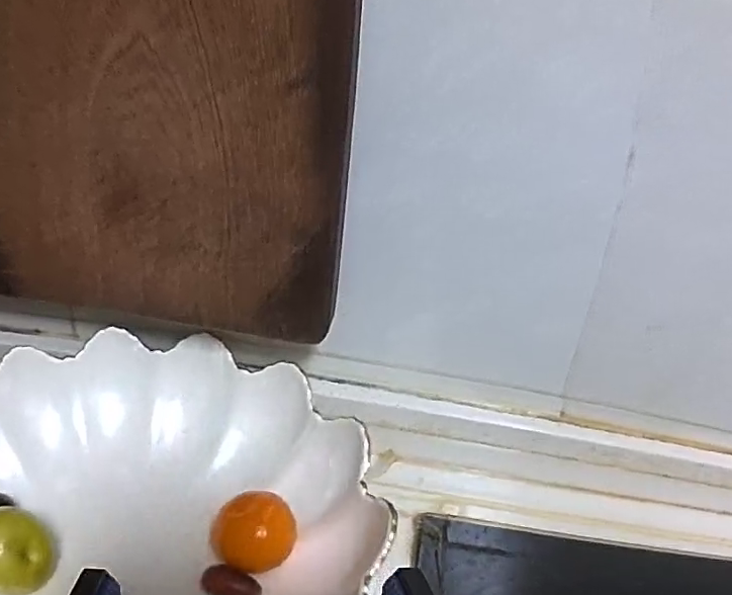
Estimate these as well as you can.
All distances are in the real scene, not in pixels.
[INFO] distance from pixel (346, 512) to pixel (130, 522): 128 millimetres.
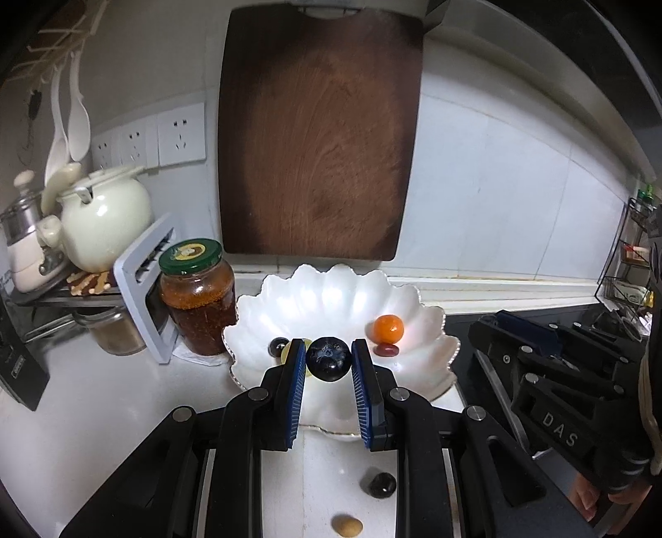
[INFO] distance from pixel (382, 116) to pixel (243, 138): 183 millimetres.
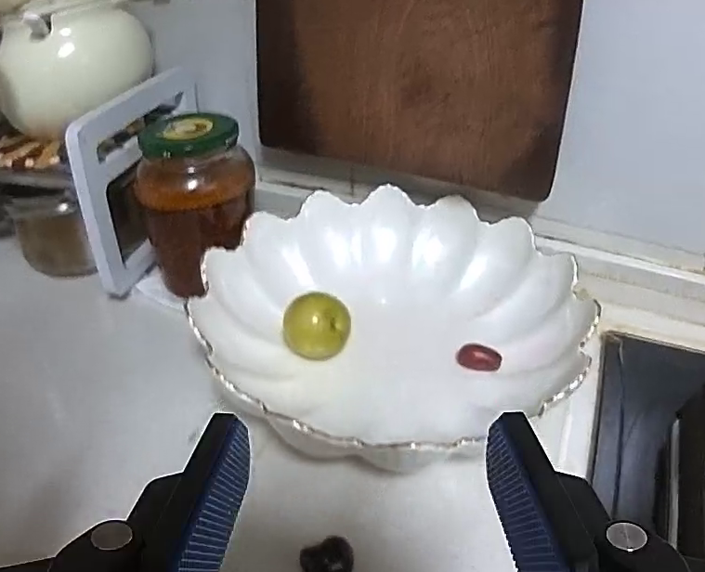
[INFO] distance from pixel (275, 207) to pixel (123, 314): 190 millimetres.
